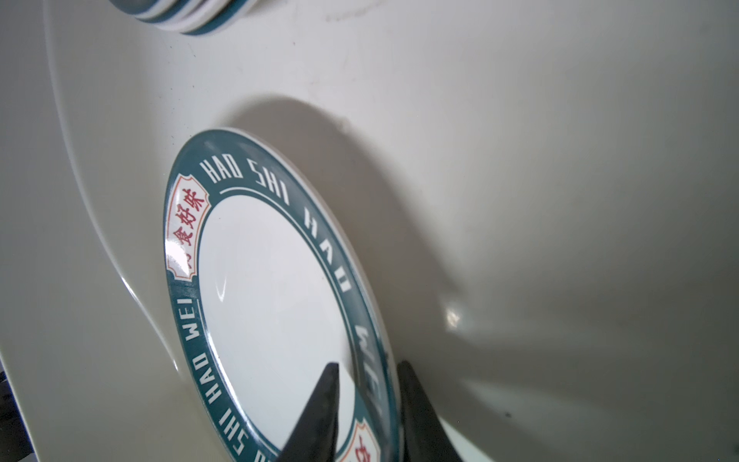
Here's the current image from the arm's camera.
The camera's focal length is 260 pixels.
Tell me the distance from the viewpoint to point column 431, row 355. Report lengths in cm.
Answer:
8.6
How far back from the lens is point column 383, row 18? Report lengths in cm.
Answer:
6.8
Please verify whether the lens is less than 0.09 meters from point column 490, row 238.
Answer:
Yes
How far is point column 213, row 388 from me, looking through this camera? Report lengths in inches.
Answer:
6.9
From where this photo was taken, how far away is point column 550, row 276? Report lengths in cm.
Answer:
6.1
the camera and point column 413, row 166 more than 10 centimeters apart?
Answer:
No
